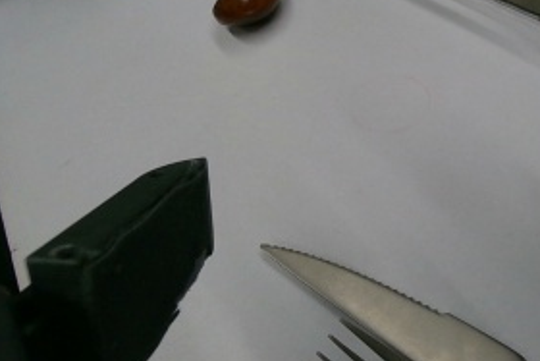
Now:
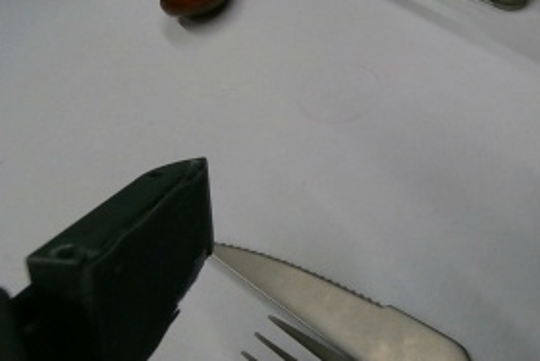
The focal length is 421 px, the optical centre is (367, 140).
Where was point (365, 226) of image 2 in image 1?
[420, 235]
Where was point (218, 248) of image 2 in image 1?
[278, 251]
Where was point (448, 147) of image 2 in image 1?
[499, 160]
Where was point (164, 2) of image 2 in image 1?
[216, 11]
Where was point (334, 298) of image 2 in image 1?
[393, 303]
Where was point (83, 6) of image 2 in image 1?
[137, 14]
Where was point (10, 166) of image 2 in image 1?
[77, 167]
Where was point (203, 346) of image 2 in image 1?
[268, 345]
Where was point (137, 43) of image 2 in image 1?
[190, 50]
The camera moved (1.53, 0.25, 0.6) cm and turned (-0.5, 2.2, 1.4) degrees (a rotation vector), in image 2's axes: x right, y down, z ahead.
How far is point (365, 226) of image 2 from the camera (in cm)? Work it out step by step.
Match in image 1: (420, 235)
Lens distortion: small
Corrected for the turn = (420, 235) rotated by (0.5, -2.2, -1.4) degrees = (406, 230)
Shift in x = 406 - 365 = 41 px
Pixels from centre = 406 - 367 = 39 px
Depth = (focal length * move right - pixels from centre * move ahead) / shift = (421 * 1.53 - 39 * 0.6) / 41 = (644.13 - 23.4) / 41 = 620.73 / 41 = 15.1 cm
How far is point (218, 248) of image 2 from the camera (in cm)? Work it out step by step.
Match in image 1: (278, 251)
Lens distortion: small
Corrected for the turn = (278, 251) rotated by (0.5, -2.2, -1.4) degrees = (264, 250)
Shift in x = 264 - 218 = 46 px
Pixels from centre = 264 - 367 = -103 px
Depth = (focal length * move right - pixels from centre * move ahead) / shift = (421 * 1.53 - (-103) * 0.6) / 46 = (644.13 - (-61.8)) / 46 = 705.93 / 46 = 15.3 cm
